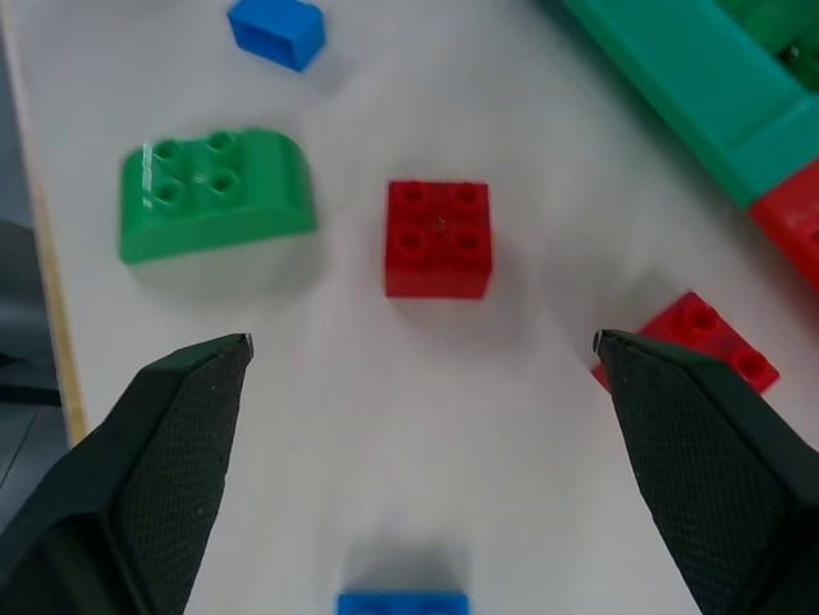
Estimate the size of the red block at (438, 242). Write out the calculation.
Actual span ~ 3.5 cm
Edge pixels: (437, 296), (441, 183)
Span in the image = sqrt((441 - 437)**2 + (296 - 183)**2) = 113 px
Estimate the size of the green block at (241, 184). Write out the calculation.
Actual span ~ 6.0 cm
Edge pixels: (122, 206), (308, 172)
Span in the image = sqrt((308 - 122)**2 + (206 - 172)**2) = 189 px
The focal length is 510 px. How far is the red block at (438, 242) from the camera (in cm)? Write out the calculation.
Depth = focal length * actual span / span in the image = 510 * 3.5 / 113 = 15.8 cm
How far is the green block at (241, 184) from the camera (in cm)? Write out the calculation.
Depth = focal length * actual span / span in the image = 510 * 6.0 / 189 = 16.2 cm
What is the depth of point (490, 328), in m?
0.156
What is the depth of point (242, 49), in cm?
20.5
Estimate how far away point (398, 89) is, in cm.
19.8
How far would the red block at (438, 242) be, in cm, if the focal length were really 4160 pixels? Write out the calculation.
Depth = focal length * actual span / span in the image = 4160 * 3.5 / 113 = 128.8 cm
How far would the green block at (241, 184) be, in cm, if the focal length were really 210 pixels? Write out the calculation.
Depth = focal length * actual span / span in the image = 210 * 6.0 / 189 = 6.7 cm
